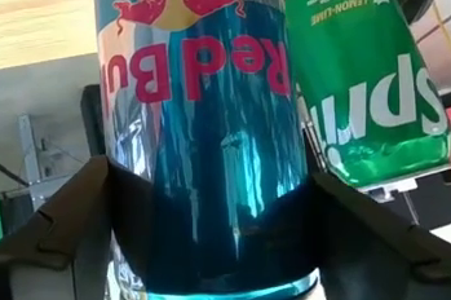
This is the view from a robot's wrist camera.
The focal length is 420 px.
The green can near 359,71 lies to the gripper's right.
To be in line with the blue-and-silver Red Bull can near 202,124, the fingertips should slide 0.5 cm to the left.
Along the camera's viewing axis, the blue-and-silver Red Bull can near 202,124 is 9.0 cm out.
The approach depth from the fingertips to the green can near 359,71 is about 11.0 cm.
